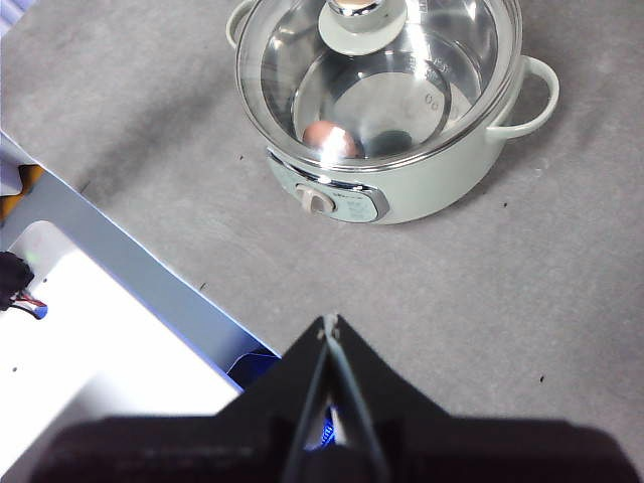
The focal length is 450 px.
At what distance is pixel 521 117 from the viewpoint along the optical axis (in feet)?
1.586

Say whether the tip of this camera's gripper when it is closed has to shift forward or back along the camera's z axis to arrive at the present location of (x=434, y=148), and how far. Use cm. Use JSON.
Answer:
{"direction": "forward", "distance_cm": 21.1}

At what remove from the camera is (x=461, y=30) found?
0.434 meters

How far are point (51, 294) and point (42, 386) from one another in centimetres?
10.3

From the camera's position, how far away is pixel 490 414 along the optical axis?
0.400m

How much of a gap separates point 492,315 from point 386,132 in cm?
21.3

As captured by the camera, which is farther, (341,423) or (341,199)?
(341,199)

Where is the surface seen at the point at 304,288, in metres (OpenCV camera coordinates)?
(-0.027, 0.051, 0.474)

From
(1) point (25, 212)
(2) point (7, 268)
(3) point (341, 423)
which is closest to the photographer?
(3) point (341, 423)

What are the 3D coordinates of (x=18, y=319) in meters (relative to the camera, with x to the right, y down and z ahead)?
(-0.360, 0.092, 0.527)

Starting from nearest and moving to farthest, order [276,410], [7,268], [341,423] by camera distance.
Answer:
[276,410]
[341,423]
[7,268]

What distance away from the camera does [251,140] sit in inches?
21.57

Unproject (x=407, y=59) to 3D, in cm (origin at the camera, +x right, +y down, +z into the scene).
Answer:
(8.3, -19.5, 49.2)

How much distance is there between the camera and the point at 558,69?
0.491 m

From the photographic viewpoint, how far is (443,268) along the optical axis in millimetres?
450

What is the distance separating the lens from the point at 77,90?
24.99 inches

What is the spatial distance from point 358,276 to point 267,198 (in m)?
0.142

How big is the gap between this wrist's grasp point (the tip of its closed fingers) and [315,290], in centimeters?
33.9

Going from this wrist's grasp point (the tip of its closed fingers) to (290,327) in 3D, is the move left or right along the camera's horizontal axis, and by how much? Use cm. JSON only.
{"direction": "left", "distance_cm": 4.0}

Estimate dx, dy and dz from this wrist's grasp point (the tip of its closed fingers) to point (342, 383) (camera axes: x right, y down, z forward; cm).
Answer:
(0.3, 0.6, -3.2)

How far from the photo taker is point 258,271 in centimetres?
49.1

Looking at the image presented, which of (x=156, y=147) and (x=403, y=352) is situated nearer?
(x=403, y=352)

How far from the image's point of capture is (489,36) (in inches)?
15.30

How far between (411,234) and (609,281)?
0.183 m

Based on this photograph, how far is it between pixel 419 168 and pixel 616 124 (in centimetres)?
24.9

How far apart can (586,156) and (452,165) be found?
0.178 meters

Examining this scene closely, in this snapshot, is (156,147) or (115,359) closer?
(115,359)
